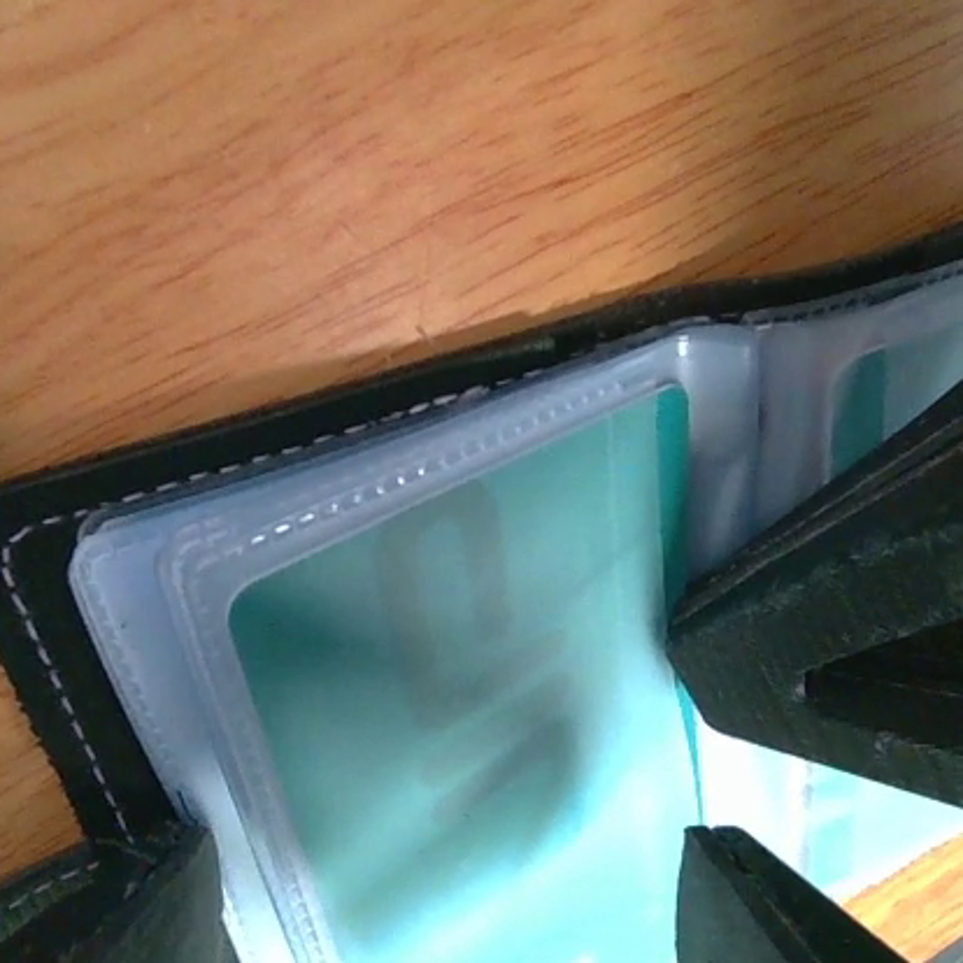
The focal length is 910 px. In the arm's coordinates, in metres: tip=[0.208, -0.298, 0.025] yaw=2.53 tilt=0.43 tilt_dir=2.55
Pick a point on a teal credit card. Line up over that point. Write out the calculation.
Teal credit card: pixel (459, 673)
Spot straight below the gripper: (414, 815)
Error right in the picture: about 0.005 m
Error up in the picture: about 0.018 m
Picture right, in the arm's axes = (cos(yaw), sin(yaw)) = (cos(2.53), sin(2.53)) = (-0.819, 0.574)
Picture up, in the arm's axes = (-sin(yaw), cos(yaw)) = (-0.574, -0.819)
Move = error right * picture right + error up * picture up = 0.005 * (-0.819, 0.574) + 0.018 * (-0.574, -0.819) = (-0.014, -0.012) m
Target = tip + move = (0.208, -0.298) + (-0.014, -0.012) = (0.194, -0.310) m
Length of the move = sqrt((-0.014)^2 + (-0.012)^2) = 0.018 m
Lined up before moving (within 0.02 m)? 0.018 < 0.02, so yes
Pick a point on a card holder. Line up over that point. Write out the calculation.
Card holder: pixel (840, 315)
Spot straight below the gripper: (414, 815)
Error right in the picture: about 0.045 m
Error up in the picture: about 0.054 m
Picture right, in the arm's axes = (cos(yaw), sin(yaw)) = (cos(2.53), sin(2.53)) = (-0.819, 0.574)
Picture up, in the arm's axes = (-sin(yaw), cos(yaw)) = (-0.574, -0.819)
Move = error right * picture right + error up * picture up = 0.045 * (-0.819, 0.574) + 0.054 * (-0.574, -0.819) = (-0.068, -0.018) m
Target = tip + move = (0.208, -0.298) + (-0.068, -0.018) = (0.140, -0.316) m
Length of the move = sqrt((-0.068)^2 + (-0.018)^2) = 0.070 m
Lined up before moving (within 0.02 m)? 0.070 >= 0.02, so no
